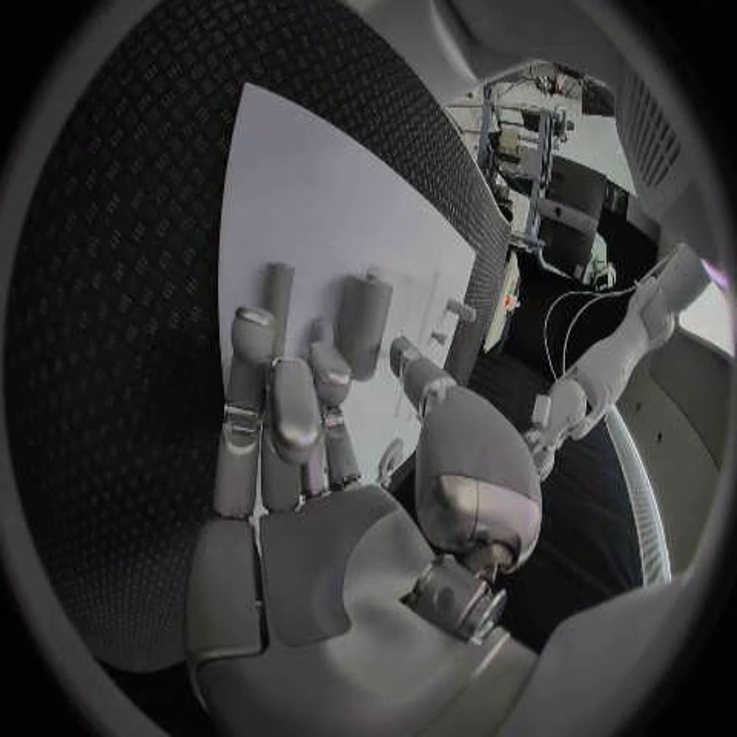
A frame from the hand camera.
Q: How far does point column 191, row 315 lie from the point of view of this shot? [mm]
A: 81 millimetres
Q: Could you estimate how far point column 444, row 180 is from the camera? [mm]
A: 184 millimetres
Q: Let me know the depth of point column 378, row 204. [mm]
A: 133 millimetres
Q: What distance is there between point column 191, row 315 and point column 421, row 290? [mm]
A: 207 millimetres
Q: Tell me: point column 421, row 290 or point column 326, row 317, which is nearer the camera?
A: point column 326, row 317
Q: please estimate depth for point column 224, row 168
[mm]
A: 66 millimetres
